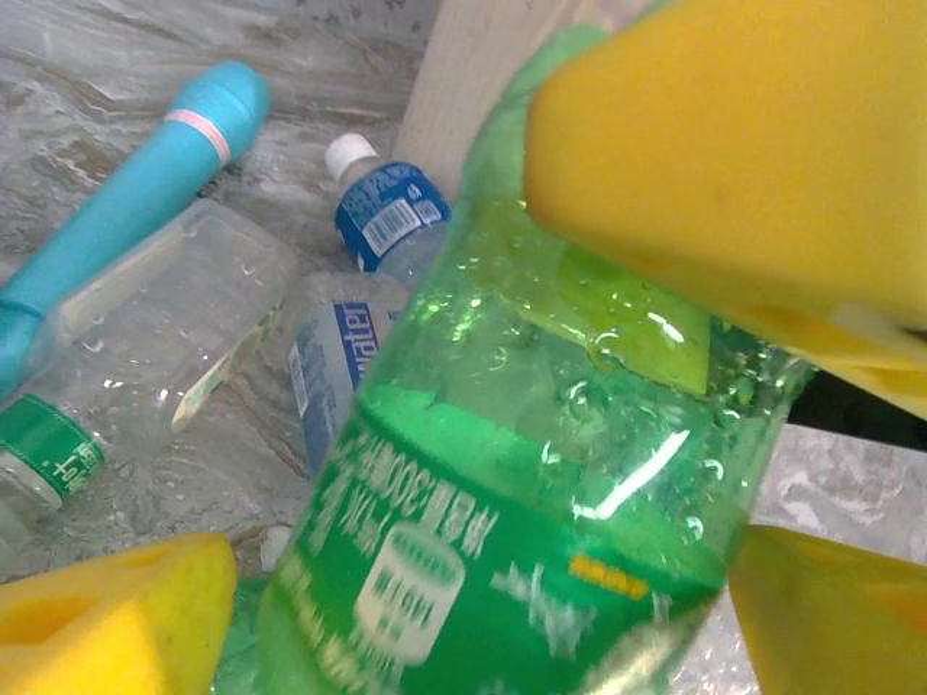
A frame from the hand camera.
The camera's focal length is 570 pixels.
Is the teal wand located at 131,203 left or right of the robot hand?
left
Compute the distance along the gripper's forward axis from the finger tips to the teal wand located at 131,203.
19.7 cm
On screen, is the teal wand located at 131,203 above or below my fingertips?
above
